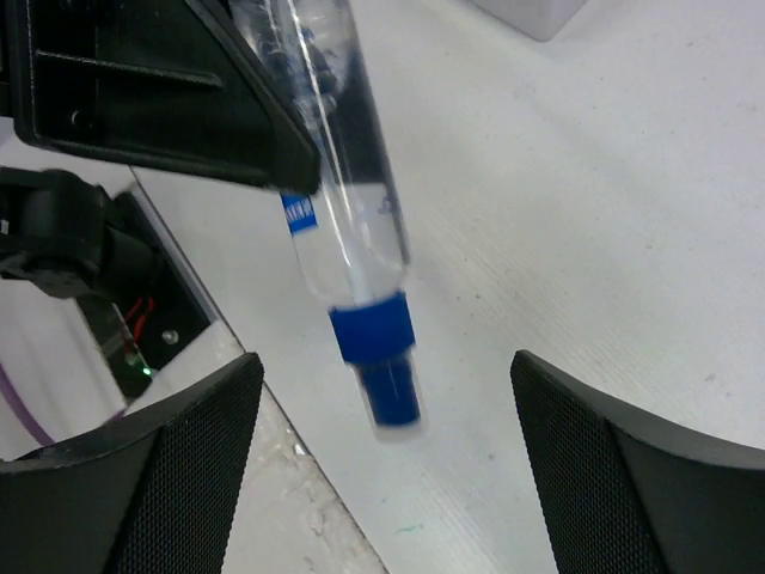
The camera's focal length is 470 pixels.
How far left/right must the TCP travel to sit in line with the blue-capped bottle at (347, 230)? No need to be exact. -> 0.01 meters left
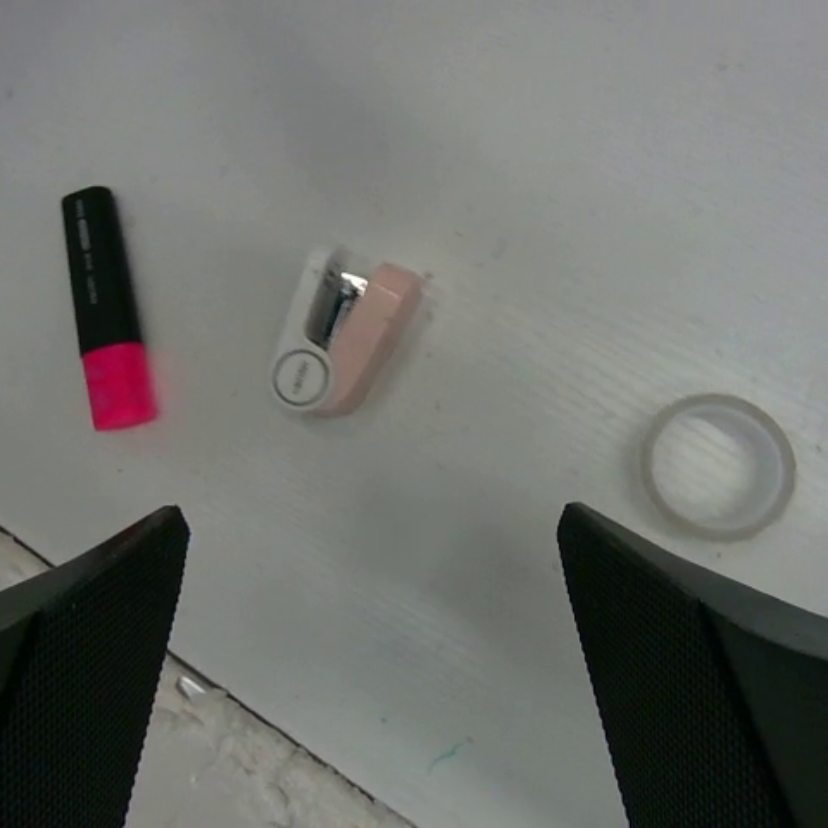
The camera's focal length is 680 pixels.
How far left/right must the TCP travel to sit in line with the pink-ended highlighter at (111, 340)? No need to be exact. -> 0.11 meters left
